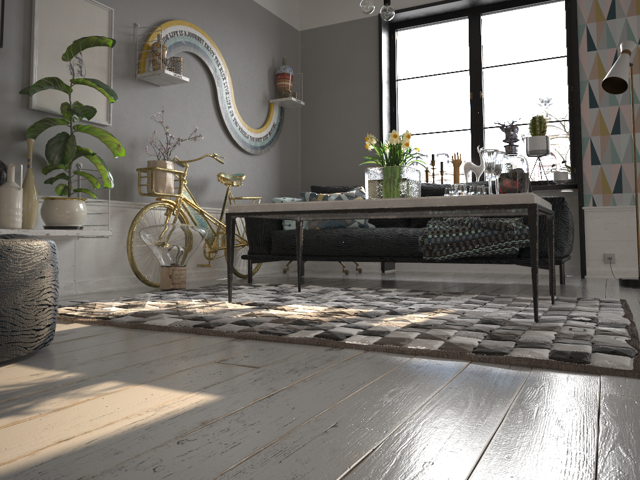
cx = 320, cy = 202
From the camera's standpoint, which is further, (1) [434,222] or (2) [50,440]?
(1) [434,222]

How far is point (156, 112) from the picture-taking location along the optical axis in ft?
13.5

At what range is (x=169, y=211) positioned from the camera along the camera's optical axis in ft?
13.0

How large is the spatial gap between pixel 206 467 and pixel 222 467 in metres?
0.02

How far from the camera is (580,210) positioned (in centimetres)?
467

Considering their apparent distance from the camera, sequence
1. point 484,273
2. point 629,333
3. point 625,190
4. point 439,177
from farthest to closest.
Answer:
point 439,177
point 484,273
point 625,190
point 629,333

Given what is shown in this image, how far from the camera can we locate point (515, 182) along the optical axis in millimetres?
2617

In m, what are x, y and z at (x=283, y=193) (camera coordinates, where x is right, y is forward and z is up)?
(-0.38, 5.69, 0.09)

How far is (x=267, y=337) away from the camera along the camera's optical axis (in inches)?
71.7

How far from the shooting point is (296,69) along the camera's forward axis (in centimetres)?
602

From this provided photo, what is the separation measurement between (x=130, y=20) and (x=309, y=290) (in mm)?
2297

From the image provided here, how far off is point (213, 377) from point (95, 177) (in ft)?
8.60

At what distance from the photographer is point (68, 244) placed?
3.40 meters

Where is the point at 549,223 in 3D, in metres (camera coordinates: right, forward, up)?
(1.12, 2.71, -0.10)

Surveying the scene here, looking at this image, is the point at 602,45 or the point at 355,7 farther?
the point at 355,7

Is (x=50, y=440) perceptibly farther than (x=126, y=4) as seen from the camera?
No

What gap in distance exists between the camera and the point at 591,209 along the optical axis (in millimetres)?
4642

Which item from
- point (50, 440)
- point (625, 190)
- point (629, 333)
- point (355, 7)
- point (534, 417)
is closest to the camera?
point (50, 440)

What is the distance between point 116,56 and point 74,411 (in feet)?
10.5

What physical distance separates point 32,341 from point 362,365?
92 centimetres

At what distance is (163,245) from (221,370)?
218 centimetres

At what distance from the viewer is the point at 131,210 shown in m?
3.86

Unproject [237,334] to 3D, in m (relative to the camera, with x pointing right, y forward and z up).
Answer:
(-0.28, 1.88, -0.45)
